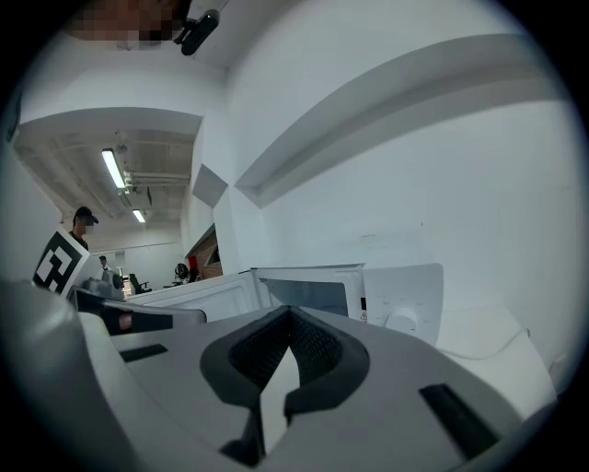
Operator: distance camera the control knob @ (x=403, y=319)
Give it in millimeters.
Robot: 122 millimeters
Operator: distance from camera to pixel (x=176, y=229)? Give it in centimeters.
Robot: 457.9 centimeters
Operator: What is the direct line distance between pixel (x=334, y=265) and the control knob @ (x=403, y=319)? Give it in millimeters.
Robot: 126 millimeters
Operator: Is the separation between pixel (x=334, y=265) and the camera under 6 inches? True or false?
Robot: false
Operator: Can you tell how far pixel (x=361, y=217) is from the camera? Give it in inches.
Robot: 17.4 inches
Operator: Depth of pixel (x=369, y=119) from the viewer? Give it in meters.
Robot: 0.364 meters
